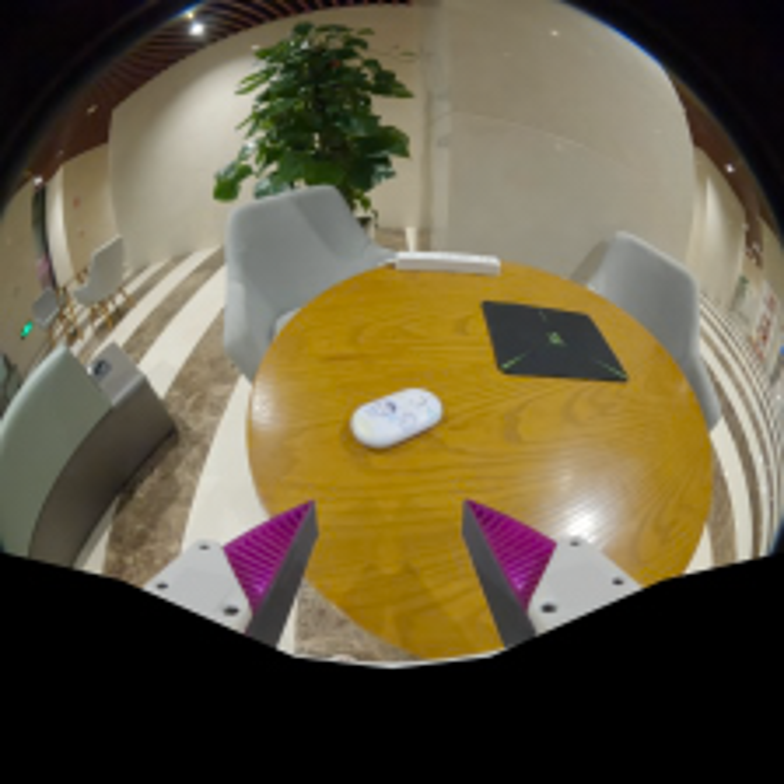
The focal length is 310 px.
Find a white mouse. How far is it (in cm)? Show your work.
Pixel: (383, 421)
Edges: (353, 434), (439, 402)
Apparent size = sqrt((439 - 353)^2 + (434 - 402)^2) = 92 px
Actual size: about 10.2 cm
Depth = focal length * actual size / apparent size = 310 * 10.2 / 92 = 34.4 cm
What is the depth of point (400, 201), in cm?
307.5
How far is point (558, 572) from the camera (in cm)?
7.7
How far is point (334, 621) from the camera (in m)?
0.751
